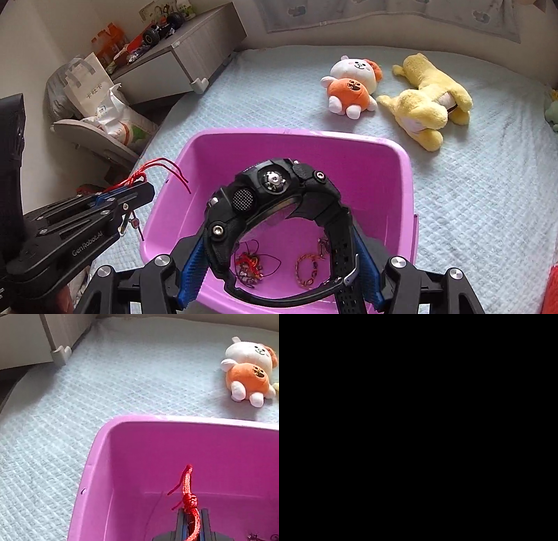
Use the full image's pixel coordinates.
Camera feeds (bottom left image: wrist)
**Range to the quilted bedspread at x=46, y=437? No need to be exact. Say it as you would aloud.**
fifty-six centimetres

**Given the point at x=214, y=494 and the point at x=188, y=426, return the one closer to the camera.**
the point at x=188, y=426

**Checking: how far is the point at x=21, y=481 from my camera right now? No need to be exact. Say it as you would aloud.**
forty-nine centimetres

**what is distance of the point at x=232, y=448 to the camera
No need to be exact. Say it as you would aloud.**
thirty-one centimetres

**Distance of the point at x=242, y=435 from camera < 10 centimetres? Answer yes or no.**
no

**The point at x=188, y=426 and the quilted bedspread at x=46, y=437: distance? No need to be exact. Say it as you would aloud.**
forty centimetres

**Find the distance between the point at x=126, y=349 and the camera. No need to be exact. Say it as you would aloud.**
seventy-four centimetres

